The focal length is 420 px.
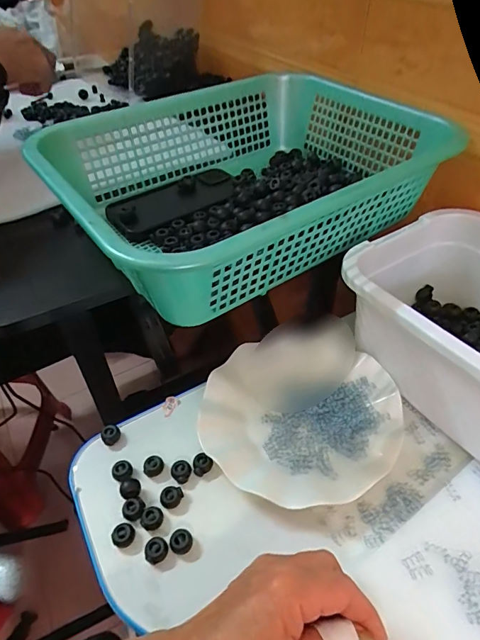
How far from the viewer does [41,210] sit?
0.509 meters

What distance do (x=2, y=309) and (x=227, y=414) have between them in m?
0.237

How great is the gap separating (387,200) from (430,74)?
169mm

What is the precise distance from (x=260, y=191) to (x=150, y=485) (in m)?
0.336

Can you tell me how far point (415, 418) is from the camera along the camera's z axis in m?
0.416

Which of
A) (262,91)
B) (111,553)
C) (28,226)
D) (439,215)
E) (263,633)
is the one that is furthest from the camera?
(262,91)

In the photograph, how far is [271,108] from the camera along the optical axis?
0.587m

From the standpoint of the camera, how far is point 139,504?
1.167 ft

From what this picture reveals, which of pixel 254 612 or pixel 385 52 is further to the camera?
pixel 385 52

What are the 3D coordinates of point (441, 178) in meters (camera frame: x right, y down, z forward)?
(0.228, -0.161, 0.477)

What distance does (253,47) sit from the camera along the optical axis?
2.765 feet

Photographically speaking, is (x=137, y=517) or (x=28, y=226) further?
(x=28, y=226)

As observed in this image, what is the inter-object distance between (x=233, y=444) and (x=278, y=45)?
0.829 meters

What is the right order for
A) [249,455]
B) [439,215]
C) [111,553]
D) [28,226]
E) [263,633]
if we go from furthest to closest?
[28,226] > [439,215] > [249,455] > [111,553] > [263,633]

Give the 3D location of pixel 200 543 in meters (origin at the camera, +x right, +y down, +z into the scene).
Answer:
(-0.032, 0.180, 0.341)

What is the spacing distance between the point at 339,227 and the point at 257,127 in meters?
0.282

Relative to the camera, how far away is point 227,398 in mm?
434

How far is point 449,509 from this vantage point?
34.4 centimetres

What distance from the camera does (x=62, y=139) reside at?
1.489ft

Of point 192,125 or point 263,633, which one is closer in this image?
point 263,633

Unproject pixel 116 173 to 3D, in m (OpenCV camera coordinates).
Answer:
(-0.148, -0.176, 0.506)

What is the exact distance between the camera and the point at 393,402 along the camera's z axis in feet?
1.313

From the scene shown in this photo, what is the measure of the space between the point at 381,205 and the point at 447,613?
0.342 metres
